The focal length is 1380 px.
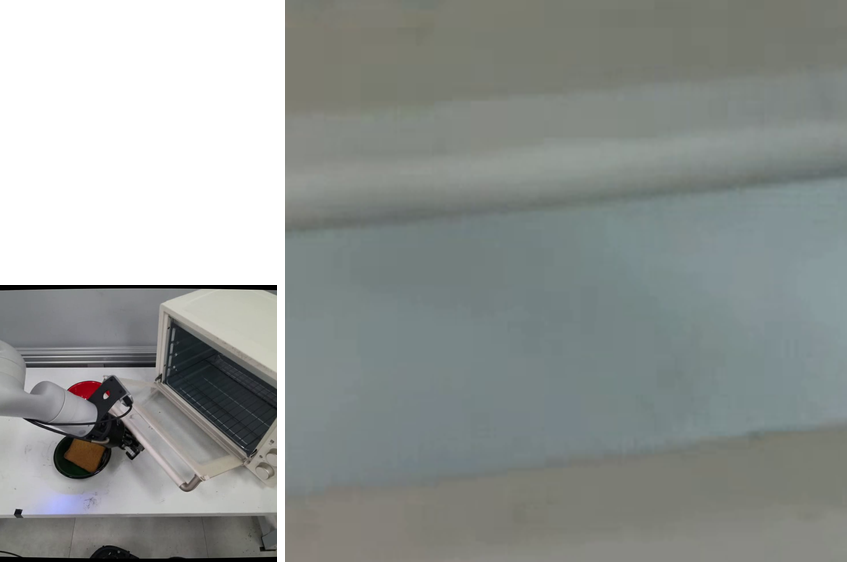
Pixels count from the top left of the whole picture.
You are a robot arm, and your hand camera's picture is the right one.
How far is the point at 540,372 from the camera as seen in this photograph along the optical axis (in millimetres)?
289

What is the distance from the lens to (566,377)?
290mm

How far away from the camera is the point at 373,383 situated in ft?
0.939

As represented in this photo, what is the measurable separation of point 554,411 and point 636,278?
0.034 metres

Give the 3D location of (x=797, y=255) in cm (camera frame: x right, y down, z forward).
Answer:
(5.0, -0.5, 30.0)

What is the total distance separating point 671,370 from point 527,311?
1.30 inches

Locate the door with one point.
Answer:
(533, 134)

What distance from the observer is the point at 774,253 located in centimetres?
30.0

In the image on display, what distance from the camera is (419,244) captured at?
0.295 meters

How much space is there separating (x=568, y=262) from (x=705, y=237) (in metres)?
0.031

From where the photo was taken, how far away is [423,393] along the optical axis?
0.939 ft

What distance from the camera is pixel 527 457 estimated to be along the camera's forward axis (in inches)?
11.16

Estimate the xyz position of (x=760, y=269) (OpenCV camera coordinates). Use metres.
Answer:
(0.042, -0.002, 0.299)

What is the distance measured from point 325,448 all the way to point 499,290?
0.048 metres

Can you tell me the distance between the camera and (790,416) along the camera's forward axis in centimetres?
29.0
